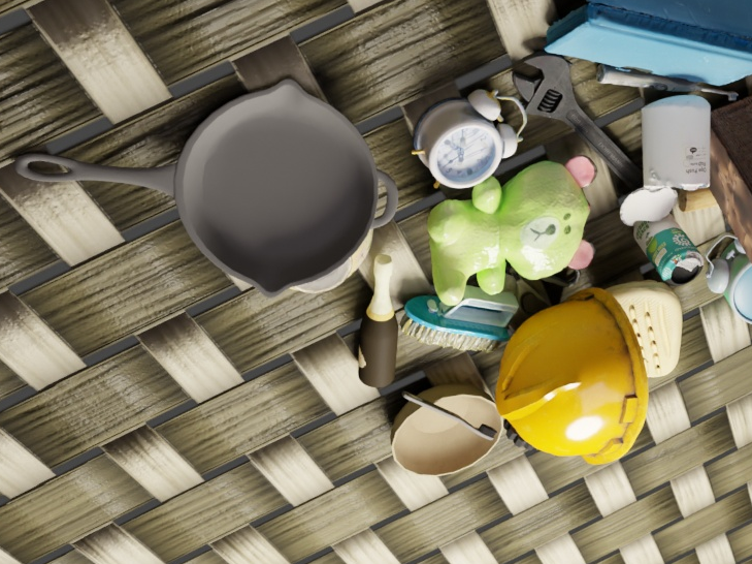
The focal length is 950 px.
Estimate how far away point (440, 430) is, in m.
1.232
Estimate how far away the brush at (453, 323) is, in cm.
114.2
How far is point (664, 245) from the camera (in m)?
1.126
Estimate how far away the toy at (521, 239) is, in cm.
106.4
